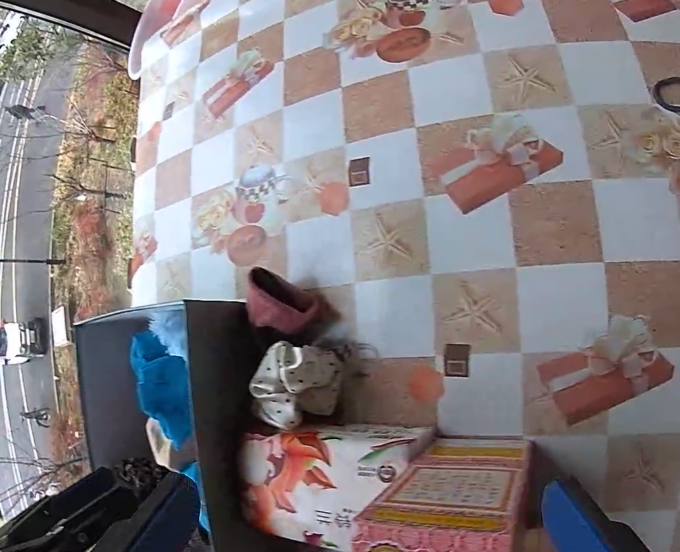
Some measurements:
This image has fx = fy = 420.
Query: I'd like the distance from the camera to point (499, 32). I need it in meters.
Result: approx. 0.302 meters
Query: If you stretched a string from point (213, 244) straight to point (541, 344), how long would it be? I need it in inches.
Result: approx. 13.0 inches
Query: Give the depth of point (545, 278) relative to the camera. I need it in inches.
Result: approx. 10.8 inches
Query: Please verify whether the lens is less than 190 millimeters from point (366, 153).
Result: no
